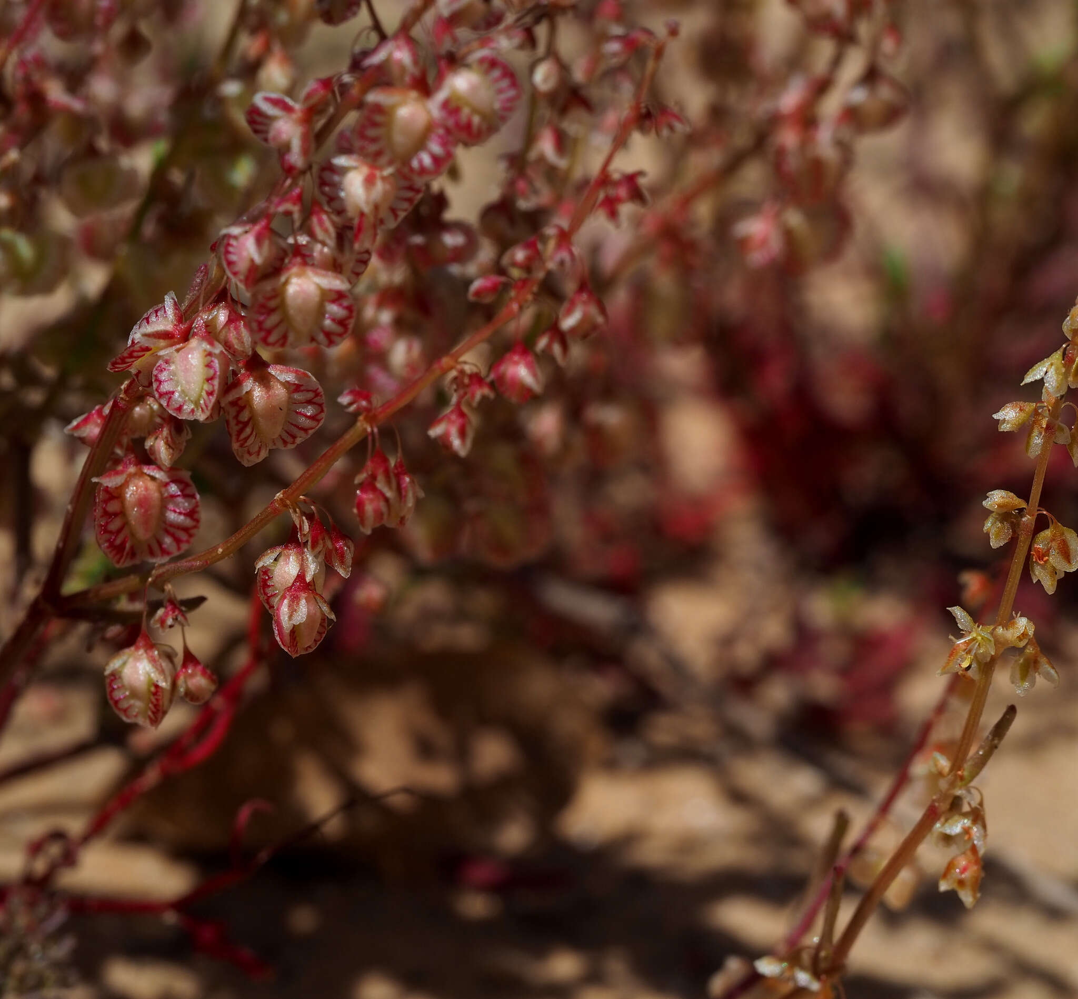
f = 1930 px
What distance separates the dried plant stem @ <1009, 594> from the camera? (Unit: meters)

0.090 m

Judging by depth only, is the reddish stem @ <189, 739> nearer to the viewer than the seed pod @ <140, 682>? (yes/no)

no

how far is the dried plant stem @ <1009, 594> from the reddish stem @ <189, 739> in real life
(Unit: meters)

0.051 m

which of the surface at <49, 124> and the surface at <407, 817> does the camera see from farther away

the surface at <407, 817>

